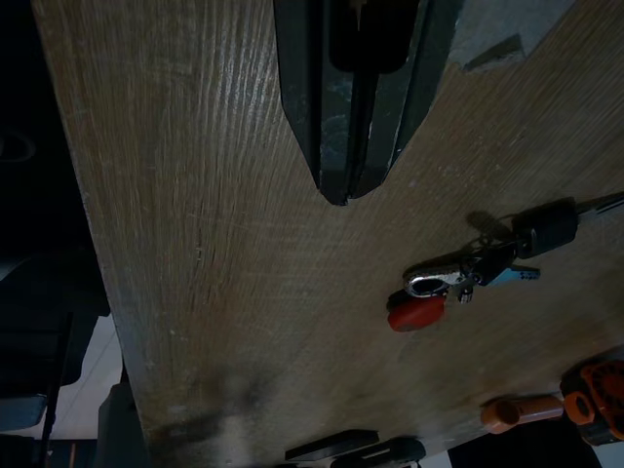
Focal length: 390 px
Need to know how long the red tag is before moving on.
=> I'd say 3.9 centimetres.
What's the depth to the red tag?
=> It's 25.5 centimetres away.
